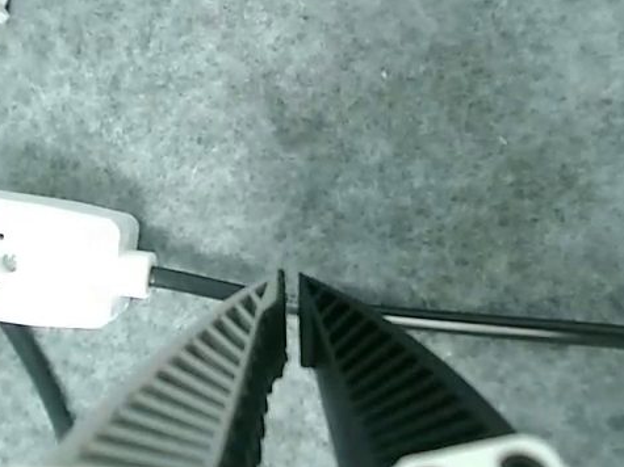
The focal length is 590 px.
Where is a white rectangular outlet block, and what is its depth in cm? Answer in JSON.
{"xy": [26, 257], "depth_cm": 14.3}
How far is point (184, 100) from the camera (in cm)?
15.5
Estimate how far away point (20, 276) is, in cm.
14.3
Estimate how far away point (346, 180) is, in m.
0.146
